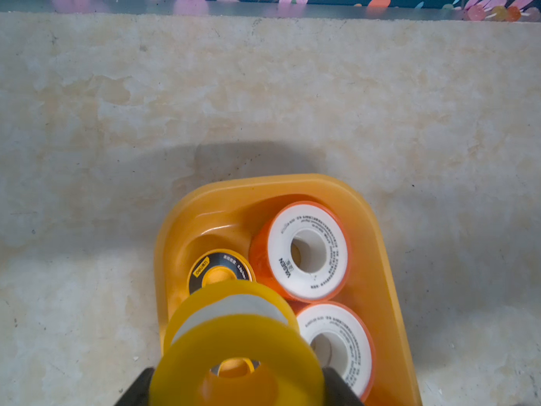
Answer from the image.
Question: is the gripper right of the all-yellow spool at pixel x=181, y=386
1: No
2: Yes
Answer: 2: Yes

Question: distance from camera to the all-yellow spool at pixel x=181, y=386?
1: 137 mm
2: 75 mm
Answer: 2: 75 mm

